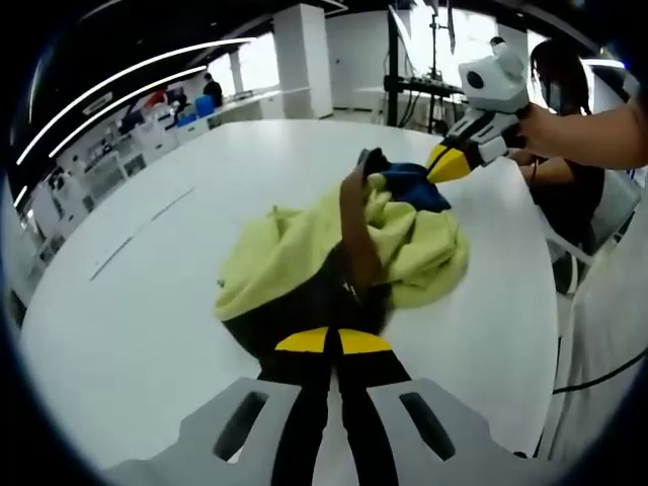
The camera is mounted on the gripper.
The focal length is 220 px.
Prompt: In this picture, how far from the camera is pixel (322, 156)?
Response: Approximately 14.7in.

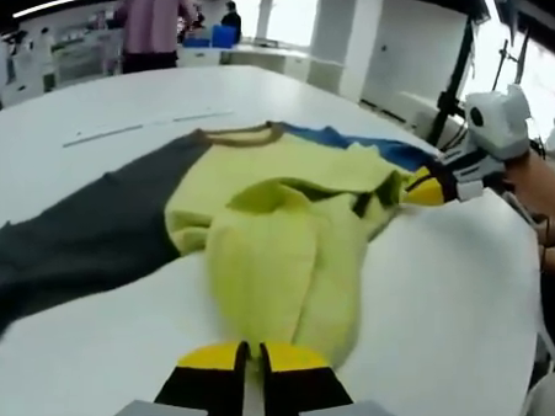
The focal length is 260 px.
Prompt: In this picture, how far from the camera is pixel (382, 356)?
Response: Approximately 5.5in.

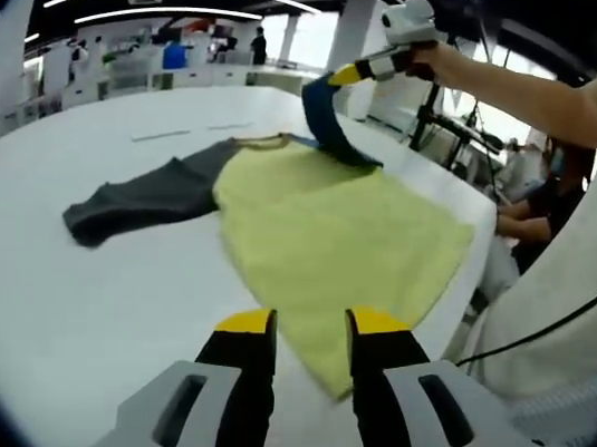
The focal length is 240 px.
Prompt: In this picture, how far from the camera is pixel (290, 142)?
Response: Approximately 19.2in.

